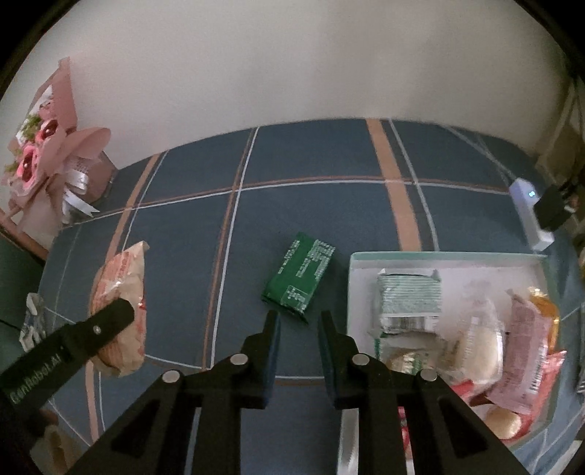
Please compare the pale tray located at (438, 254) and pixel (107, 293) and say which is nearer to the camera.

pixel (107, 293)

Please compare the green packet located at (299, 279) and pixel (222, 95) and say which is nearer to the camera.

the green packet located at (299, 279)

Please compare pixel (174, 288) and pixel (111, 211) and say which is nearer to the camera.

pixel (174, 288)

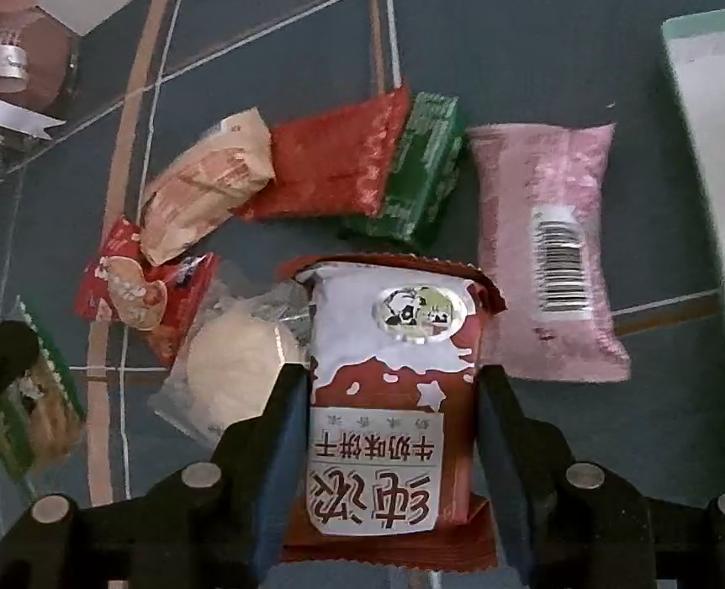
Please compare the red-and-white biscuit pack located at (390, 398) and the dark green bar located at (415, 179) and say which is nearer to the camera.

the red-and-white biscuit pack

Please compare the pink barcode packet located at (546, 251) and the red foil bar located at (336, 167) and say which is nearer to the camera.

the pink barcode packet

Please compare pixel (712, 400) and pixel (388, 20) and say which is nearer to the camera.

pixel (712, 400)

